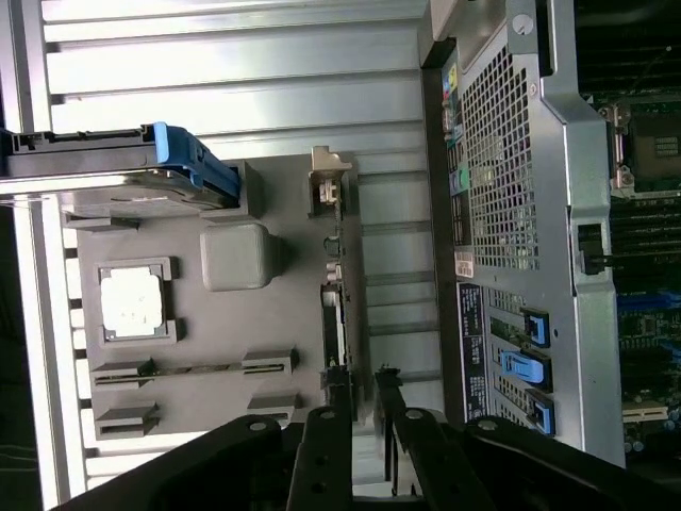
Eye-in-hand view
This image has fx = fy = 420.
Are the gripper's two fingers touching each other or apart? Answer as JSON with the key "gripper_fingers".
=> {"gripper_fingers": "apart"}
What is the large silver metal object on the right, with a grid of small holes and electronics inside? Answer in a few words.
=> A computer case
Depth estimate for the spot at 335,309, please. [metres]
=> 0.25 metres
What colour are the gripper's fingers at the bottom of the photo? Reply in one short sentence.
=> The gripper's fingers are black.
